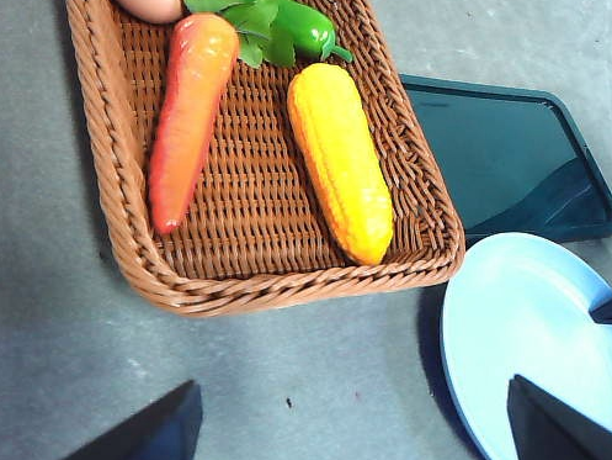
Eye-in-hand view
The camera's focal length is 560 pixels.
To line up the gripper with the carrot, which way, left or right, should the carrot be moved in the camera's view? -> right
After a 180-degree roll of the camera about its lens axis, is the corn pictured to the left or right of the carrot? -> left
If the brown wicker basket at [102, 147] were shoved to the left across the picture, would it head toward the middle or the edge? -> the edge
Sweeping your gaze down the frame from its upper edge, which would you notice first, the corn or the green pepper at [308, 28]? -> the green pepper
